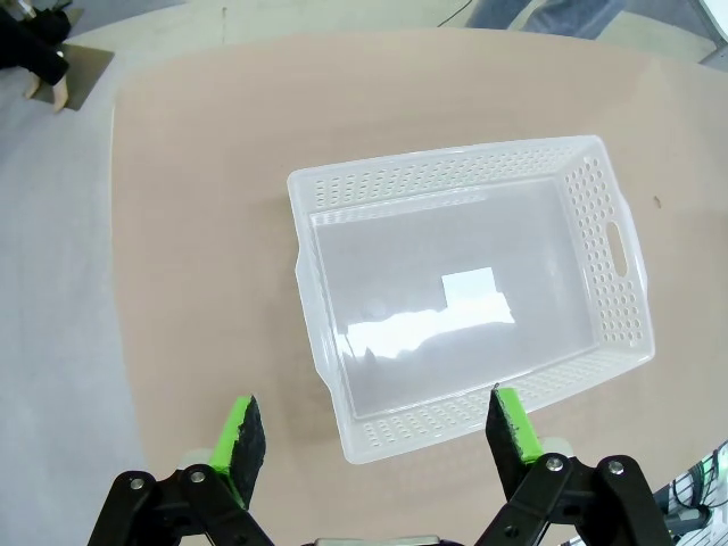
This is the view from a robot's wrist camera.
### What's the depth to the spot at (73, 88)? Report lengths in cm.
Approx. 113.7 centimetres

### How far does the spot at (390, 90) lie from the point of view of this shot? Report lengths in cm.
Approx. 37.7 centimetres

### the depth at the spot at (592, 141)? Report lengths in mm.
Approx. 320 millimetres

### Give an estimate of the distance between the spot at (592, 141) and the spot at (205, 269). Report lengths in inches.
Approx. 14.3 inches

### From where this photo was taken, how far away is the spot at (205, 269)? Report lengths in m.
Approx. 0.342 metres

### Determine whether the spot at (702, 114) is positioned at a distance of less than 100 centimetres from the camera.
Yes

